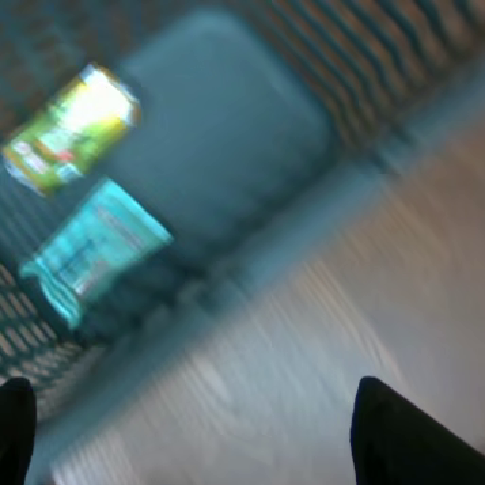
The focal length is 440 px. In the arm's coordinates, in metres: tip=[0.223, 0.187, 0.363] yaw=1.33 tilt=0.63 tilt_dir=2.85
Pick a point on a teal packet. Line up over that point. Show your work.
Teal packet: pixel (110, 235)
Where the gripper would land: (173, 340)
Gap right in the picture: about -0.065 m
Gap up in the picture: about 0.104 m
Picture right, in the arm's axes = (cos(yaw), sin(yaw)) = (cos(1.33), sin(1.33)) = (0.238, 0.971)
Picture up, in the arm's axes = (-sin(yaw), cos(yaw)) = (-0.971, 0.238)
Move = gap right * picture right + gap up * picture up = -0.065 * (0.238, 0.971) + 0.104 * (-0.971, 0.238) = (-0.116, -0.038) m
Target = tip + move = (0.223, 0.187) + (-0.116, -0.038) = (0.107, 0.149) m
Length of the move = sqrt((-0.116)^2 + (-0.038)^2) = 0.122 m
Lined up before moving (within 0.02 m)? 0.122 >= 0.02, so no
